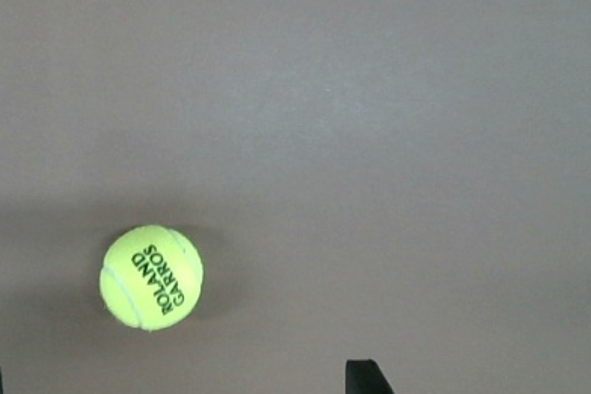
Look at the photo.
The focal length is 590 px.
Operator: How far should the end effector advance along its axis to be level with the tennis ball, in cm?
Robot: Approximately 19.7 centimetres
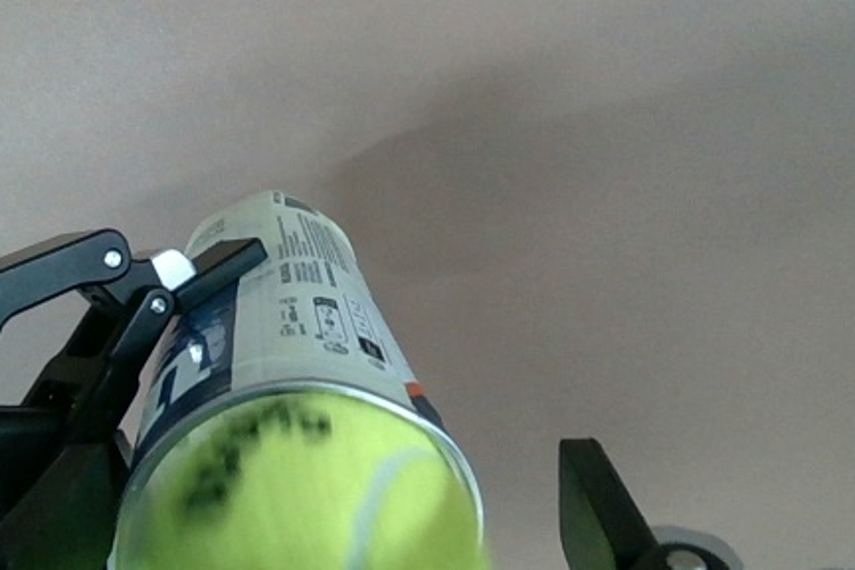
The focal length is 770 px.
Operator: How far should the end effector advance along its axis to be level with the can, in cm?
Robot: Approximately 1.1 centimetres
